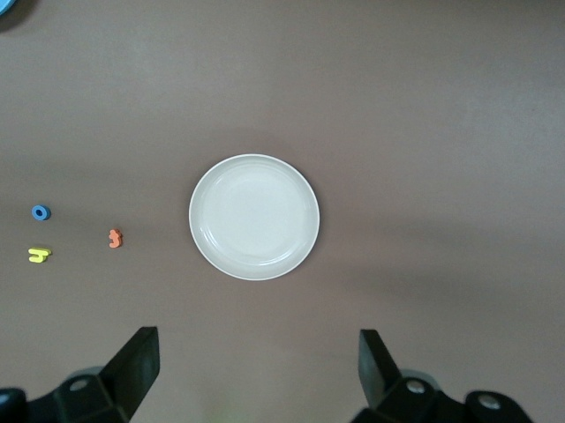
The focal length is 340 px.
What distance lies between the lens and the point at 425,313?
0.56 meters

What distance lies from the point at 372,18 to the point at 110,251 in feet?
1.78

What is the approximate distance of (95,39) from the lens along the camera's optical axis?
19.54 inches

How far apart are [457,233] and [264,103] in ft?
1.18

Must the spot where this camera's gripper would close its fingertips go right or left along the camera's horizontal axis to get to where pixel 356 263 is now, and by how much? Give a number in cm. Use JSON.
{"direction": "right", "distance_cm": 12.6}

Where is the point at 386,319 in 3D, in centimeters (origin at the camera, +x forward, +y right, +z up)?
(57.1, 17.0, -17.9)

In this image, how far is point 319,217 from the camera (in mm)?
513

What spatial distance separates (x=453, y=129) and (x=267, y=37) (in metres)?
0.30

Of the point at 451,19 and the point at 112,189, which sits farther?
the point at 112,189

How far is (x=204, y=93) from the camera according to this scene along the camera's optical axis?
50.5cm

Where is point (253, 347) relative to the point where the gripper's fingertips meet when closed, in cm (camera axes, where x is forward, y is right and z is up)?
(43.6, -4.4, -17.8)

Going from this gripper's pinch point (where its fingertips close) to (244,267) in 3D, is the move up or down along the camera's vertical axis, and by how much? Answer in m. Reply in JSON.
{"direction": "down", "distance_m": 0.028}

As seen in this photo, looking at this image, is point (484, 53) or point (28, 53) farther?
point (28, 53)

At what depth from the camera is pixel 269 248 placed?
1.801 feet

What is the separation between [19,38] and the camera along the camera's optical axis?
0.50 meters

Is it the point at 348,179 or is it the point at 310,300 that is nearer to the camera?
the point at 348,179

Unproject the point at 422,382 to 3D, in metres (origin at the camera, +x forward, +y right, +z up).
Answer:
(0.106, 0.043, -0.053)

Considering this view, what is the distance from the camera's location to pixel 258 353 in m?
0.60

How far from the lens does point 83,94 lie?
516 mm

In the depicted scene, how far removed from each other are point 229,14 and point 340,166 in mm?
267

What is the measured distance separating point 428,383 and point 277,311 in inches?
19.30

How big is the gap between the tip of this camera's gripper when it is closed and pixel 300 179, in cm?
36.0

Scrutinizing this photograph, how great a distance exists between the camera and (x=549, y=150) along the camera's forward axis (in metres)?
0.50

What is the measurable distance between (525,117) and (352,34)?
27.6cm

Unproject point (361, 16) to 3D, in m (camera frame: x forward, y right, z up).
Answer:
(0.470, 0.106, 0.273)
